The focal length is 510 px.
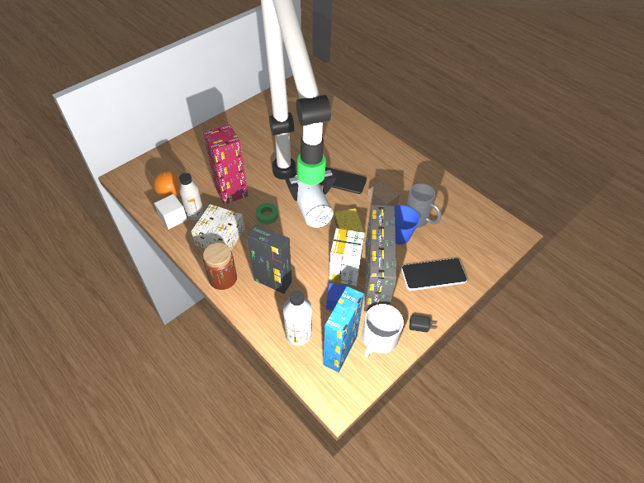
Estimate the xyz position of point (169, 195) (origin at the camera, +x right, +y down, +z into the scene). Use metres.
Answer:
(-0.417, -0.127, 1.388)

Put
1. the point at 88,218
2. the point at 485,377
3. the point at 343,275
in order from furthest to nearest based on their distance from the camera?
the point at 88,218 → the point at 485,377 → the point at 343,275

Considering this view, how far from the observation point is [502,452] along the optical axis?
73.68 inches

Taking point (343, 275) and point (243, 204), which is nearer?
point (343, 275)

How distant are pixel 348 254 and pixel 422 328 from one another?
24.1 cm

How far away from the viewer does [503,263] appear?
130.6cm

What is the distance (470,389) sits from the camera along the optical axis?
6.617 feet

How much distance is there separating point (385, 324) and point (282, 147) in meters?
0.557

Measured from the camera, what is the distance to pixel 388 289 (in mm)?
1129

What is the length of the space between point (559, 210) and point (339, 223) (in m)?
1.723

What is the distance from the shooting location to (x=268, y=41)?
1.184 m

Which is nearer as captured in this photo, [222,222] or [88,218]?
[222,222]

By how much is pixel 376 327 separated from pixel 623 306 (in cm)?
163.1

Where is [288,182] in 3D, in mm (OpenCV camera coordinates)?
(-74, -129, 1116)

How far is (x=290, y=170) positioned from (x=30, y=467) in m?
1.432

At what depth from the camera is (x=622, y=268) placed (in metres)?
2.388

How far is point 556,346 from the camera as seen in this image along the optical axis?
7.013 ft

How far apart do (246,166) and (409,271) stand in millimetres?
582

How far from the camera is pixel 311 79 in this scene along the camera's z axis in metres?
0.986

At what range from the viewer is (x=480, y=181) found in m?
2.720

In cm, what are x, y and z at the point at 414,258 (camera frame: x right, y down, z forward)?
(24.1, 4.3, 131.2)

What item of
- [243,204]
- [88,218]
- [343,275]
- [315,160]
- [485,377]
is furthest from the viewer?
[88,218]
